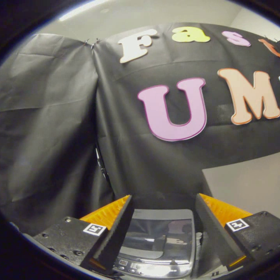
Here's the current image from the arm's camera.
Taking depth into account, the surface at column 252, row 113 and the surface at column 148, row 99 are thirty-six centimetres apart.
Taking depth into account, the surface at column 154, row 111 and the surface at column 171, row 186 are thirty centimetres apart.
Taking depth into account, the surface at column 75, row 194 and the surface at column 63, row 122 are thirty-three centimetres apart.
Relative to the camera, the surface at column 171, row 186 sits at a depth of forty-one centimetres.
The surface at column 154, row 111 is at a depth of forty-one centimetres.
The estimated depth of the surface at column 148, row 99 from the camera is forty-one centimetres.
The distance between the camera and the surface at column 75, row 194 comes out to forty-three centimetres.
